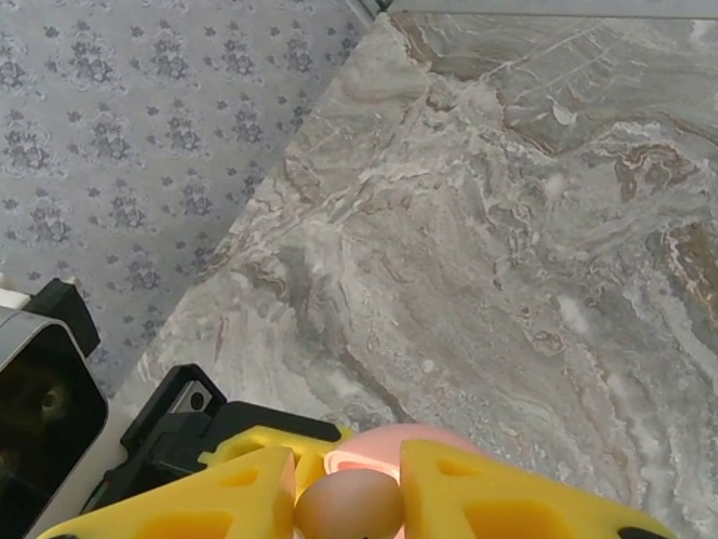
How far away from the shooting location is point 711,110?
40.6 cm

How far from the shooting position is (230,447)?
0.163 metres

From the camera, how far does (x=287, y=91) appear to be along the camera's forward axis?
75.9cm

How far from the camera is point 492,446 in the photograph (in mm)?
392

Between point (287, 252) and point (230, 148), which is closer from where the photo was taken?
point (287, 252)

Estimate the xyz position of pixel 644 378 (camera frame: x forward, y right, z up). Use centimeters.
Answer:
(35.5, 17.3, -6.6)

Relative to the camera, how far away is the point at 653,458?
0.334 metres

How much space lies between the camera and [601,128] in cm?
45.4

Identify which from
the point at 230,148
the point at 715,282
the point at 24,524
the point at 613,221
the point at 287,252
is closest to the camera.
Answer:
the point at 24,524

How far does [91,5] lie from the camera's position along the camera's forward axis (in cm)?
58.5

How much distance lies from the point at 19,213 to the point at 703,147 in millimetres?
642

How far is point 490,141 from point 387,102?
164mm

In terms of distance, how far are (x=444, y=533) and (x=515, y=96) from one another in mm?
513

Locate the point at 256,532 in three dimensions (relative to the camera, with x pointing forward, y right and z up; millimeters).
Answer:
(65, -11, -29)

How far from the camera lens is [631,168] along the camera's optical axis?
0.423 metres

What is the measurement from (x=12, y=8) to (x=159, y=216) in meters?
0.269

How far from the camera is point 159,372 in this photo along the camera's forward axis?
662 mm

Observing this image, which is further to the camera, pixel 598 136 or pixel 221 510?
pixel 598 136

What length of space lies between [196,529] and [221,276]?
24.39 inches

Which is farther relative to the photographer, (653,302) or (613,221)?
(613,221)

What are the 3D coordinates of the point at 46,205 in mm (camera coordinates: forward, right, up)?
(626, -347, 71)

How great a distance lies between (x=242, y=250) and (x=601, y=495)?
18.03 inches

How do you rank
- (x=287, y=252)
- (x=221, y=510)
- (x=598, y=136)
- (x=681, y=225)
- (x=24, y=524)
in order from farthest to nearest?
(x=287, y=252)
(x=598, y=136)
(x=681, y=225)
(x=24, y=524)
(x=221, y=510)
